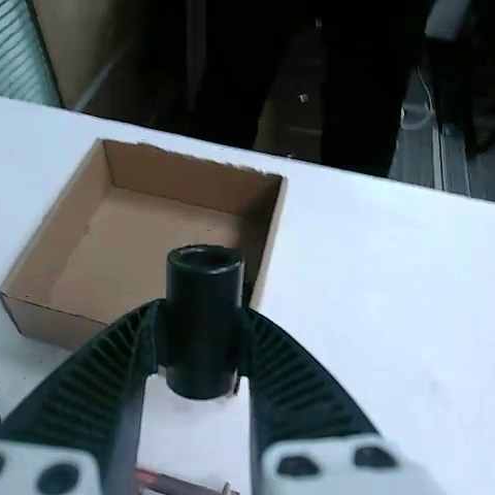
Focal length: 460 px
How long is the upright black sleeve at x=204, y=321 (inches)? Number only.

1.9

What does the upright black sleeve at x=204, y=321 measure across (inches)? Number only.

0.9

